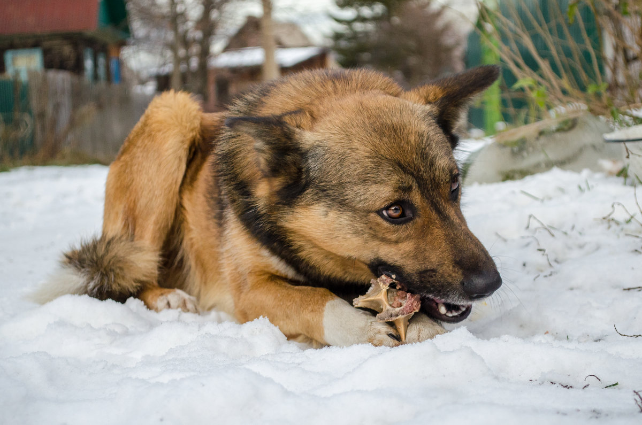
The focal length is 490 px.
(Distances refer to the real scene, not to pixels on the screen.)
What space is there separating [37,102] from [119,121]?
345 cm

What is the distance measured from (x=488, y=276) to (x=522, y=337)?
0.41m

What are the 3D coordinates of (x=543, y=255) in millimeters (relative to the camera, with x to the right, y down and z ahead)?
(1335, 256, 2918)

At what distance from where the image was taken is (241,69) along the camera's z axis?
26562 millimetres

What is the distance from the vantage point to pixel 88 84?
13.6 m

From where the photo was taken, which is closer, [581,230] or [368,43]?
[581,230]

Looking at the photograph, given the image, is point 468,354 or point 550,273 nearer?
point 468,354

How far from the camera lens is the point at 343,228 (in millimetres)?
2221

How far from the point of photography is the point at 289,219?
2.37m

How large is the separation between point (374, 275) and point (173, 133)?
167cm

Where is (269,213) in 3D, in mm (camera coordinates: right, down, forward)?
(-254, 3, 2420)

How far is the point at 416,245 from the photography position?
2.06m

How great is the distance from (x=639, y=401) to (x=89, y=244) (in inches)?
113

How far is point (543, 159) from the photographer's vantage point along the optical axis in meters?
5.21

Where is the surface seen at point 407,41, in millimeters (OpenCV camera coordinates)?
(5811, -11478, 32750)

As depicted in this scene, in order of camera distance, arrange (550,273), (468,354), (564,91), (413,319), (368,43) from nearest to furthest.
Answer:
1. (468,354)
2. (413,319)
3. (550,273)
4. (564,91)
5. (368,43)

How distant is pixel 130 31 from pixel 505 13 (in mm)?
19202

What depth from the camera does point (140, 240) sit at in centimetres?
313

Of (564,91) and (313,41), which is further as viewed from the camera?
(313,41)

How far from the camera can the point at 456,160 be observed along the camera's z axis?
276 centimetres

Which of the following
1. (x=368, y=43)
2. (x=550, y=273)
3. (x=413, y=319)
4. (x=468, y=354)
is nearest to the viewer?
(x=468, y=354)

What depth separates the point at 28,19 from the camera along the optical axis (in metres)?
20.4

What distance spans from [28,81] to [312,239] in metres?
12.1
